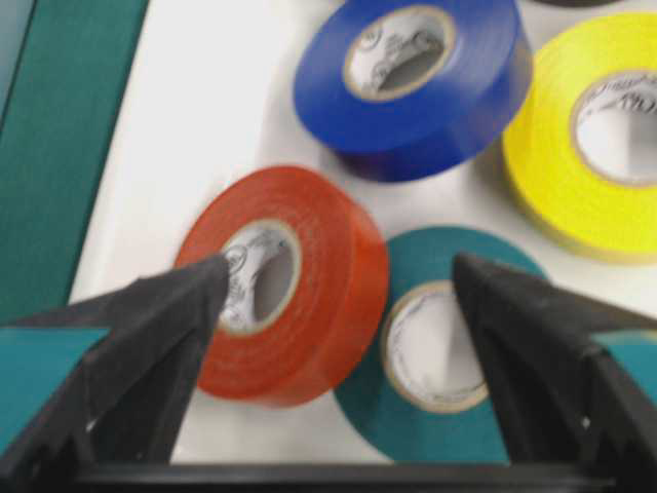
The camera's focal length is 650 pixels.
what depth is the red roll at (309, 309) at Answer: The red roll at (309, 309) lies at roughly 17.8cm from the camera.
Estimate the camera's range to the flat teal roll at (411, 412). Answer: The picture puts the flat teal roll at (411, 412) at a depth of 18.4cm.
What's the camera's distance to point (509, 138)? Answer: In camera coordinates, point (509, 138) has a depth of 19.0cm.
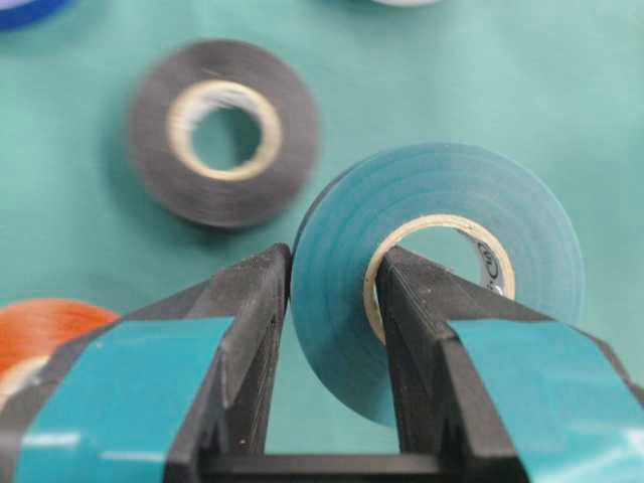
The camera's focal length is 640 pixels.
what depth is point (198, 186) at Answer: Point (198, 186) lies at roughly 23.0cm from the camera.
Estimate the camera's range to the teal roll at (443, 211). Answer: The picture puts the teal roll at (443, 211) at a depth of 13.8cm.
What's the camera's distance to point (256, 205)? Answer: In camera coordinates, point (256, 205) has a depth of 23.2cm.
